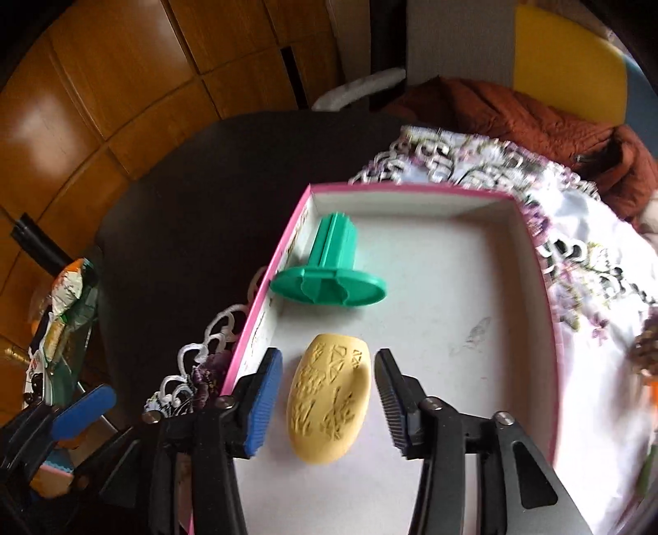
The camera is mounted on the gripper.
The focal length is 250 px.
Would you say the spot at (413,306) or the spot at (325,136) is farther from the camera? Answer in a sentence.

Ranking the spot at (413,306) and the spot at (325,136) by depth, the farther comes out as the spot at (325,136).

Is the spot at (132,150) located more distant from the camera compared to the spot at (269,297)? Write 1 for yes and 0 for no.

1

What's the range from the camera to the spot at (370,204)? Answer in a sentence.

The distance between the lens and the spot at (370,204) is 21.2 centimetres.

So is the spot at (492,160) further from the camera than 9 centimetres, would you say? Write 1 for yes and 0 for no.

1

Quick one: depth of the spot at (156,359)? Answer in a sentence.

Along the camera's viewing axis, the spot at (156,359) is 19.3 centimetres out.

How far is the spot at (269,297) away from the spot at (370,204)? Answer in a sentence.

Between the spot at (269,297) and the spot at (370,204), the distance is 11.8 centimetres.

